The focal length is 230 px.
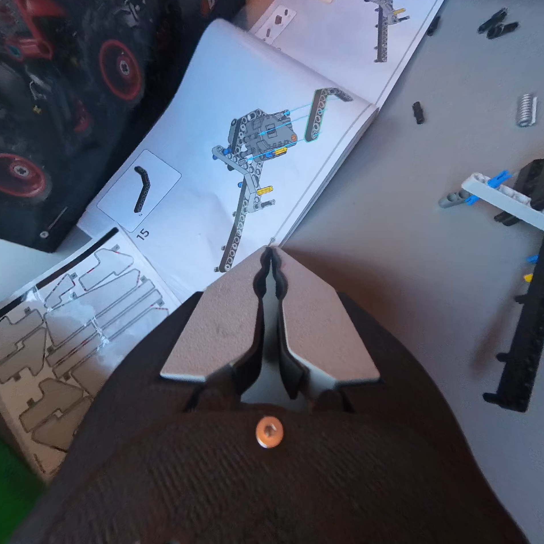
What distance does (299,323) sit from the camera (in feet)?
0.266

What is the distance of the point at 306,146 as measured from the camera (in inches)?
5.79

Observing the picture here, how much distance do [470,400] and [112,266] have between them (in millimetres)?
236

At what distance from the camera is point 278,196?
150 mm

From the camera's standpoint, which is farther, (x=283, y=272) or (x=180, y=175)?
(x=180, y=175)

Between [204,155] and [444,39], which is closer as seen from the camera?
[204,155]

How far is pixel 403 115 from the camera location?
0.175 metres

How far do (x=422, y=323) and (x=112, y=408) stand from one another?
6.24 inches

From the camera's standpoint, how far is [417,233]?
156 mm

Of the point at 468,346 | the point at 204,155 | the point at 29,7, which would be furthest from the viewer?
the point at 204,155

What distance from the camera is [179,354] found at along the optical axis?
0.231 feet

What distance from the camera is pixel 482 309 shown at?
144 millimetres

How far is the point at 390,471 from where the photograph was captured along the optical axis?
0.044m

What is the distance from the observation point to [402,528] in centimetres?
3.8

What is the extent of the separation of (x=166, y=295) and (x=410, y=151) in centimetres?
20.1

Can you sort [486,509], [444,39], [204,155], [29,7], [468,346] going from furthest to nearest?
[444,39]
[204,155]
[468,346]
[29,7]
[486,509]

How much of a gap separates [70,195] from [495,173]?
0.951 feet

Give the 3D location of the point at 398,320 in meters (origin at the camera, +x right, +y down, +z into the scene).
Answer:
(0.079, 0.030, 0.144)

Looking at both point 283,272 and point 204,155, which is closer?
point 283,272

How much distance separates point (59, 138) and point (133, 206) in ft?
0.161

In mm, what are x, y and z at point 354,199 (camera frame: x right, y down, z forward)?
(58, -52, 162)

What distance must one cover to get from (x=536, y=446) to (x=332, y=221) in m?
0.170

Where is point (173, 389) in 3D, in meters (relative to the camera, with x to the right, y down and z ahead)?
(-0.027, 0.031, 0.062)
